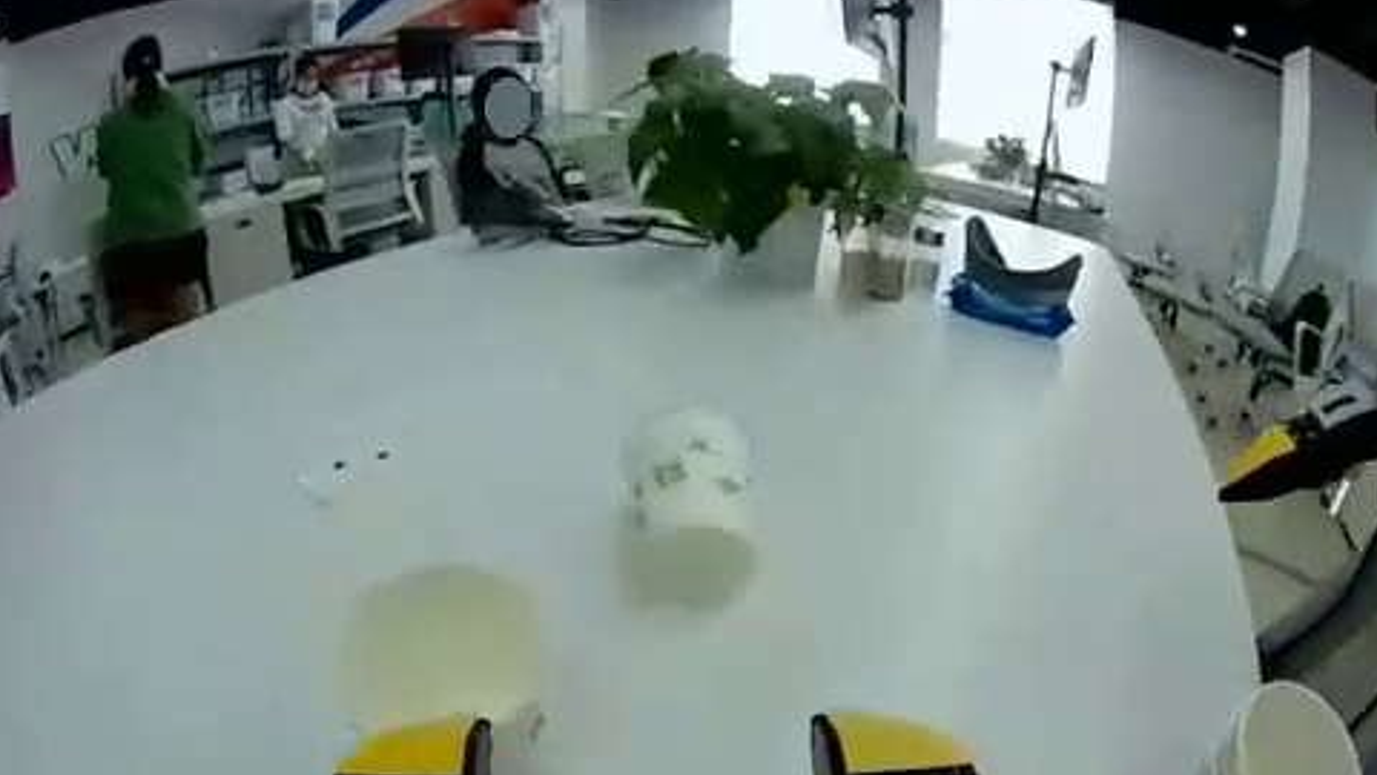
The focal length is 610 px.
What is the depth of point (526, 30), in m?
5.297
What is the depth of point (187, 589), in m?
0.277
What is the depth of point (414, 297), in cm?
72.5
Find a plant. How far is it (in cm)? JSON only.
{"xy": [735, 150], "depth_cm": 63.3}
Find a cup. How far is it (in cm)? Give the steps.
Location: (684, 457)
Endpoints: (685, 411), (691, 600)
Span in pixels = sqrt((691 - 685)^2 + (600 - 411)^2) = 189 px
Real span ≈ 9.8 cm
Depth = focal length * real span / span in pixels = 610 * 9.8 / 189 = 31.6 cm
